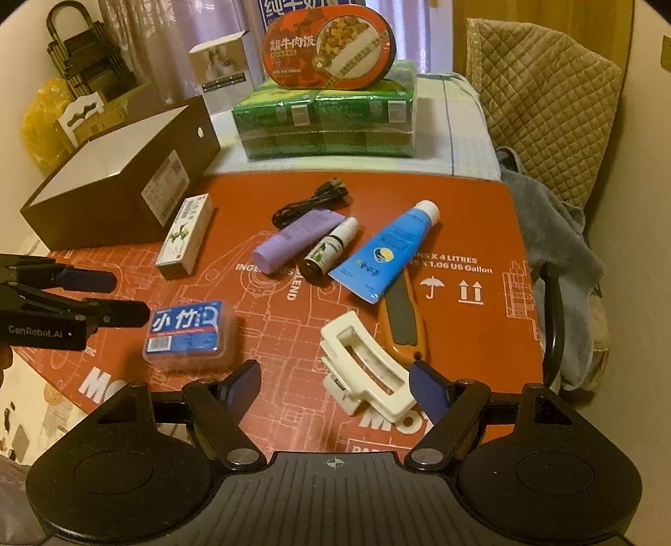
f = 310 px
Question: How far into the scene is the green wrapped pack near <327, 126>, counting from the camera? A rough figure will do.
Answer: About 396 mm.

Question: The small dark bottle near <331, 250> vs the white hair clip near <365, 370>: how much deeper into the scene is the first? A rough figure will do.
Answer: About 73 mm.

Question: What's the distance between the white hair clip near <365, 370> and the open brown box near <122, 185>? A rough figure will do.
Answer: About 345 mm.

Question: I need to know: is the blue tube near <388, 252> nearer the camera than the spot at pixel <410, 178> is?
Answer: Yes.

